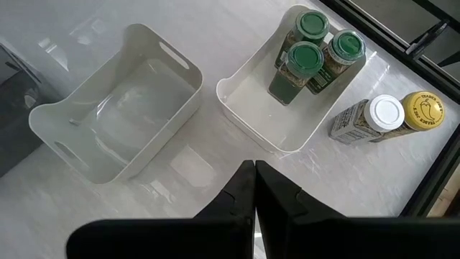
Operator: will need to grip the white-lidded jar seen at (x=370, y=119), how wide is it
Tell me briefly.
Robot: 51mm or so.
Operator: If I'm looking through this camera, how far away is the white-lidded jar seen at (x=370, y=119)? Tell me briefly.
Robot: The depth is 282mm.
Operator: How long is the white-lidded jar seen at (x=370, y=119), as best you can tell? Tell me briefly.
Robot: 106mm end to end.
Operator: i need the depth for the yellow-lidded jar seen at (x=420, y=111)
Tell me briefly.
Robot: It's about 281mm away.
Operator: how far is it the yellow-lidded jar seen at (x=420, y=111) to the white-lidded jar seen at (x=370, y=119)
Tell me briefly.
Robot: Looks like 62mm.
